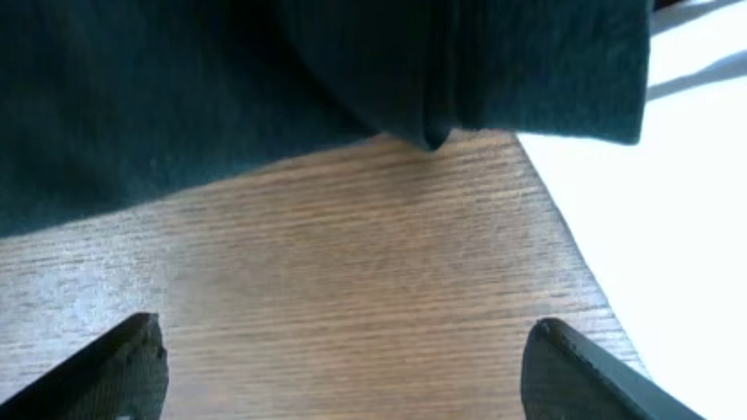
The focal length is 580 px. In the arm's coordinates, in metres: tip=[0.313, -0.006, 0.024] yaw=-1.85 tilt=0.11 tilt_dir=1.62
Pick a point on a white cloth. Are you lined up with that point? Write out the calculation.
White cloth: pixel (742, 221)
Where the gripper would land: (360, 223)
Gap right in the image ≈ 0.067 m
Gap up in the image ≈ 0.015 m
Image right, in the arm's axes = (cos(yaw), sin(yaw)) = (cos(-1.85), sin(-1.85)) = (-0.276, -0.961)
Image up, in the arm's axes = (-sin(yaw), cos(yaw)) = (0.961, -0.276)
Move = gap right × image right + gap up × image up = 0.067 × (-0.276, -0.961) + 0.015 × (0.961, -0.276) = (-0.004, -0.069) m
New position = tip + move = (0.313, -0.006) + (-0.004, -0.069) = (0.309, -0.075) m
Distance to move = √((-0.004)² + (-0.069)²) = 0.069 m
Lined up (within 0.02 m)? 0.069 ≥ 0.02, so no
